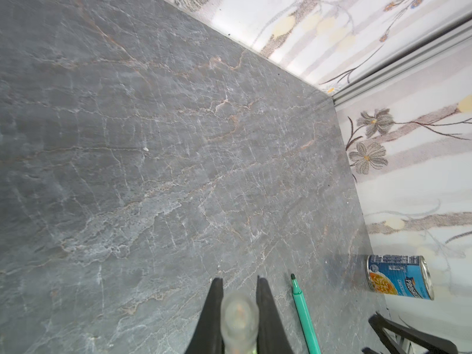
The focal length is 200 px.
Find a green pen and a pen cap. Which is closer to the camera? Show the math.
Green pen: pixel (298, 295), depth ≈ 28.8 cm
Pen cap: pixel (239, 309), depth ≈ 7.2 cm
Compare the depths: 7.2 < 28.8
Closer: pen cap
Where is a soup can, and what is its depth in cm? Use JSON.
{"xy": [396, 274], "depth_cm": 44.9}
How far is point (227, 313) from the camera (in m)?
0.069
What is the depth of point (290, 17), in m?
0.374
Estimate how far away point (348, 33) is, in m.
0.448
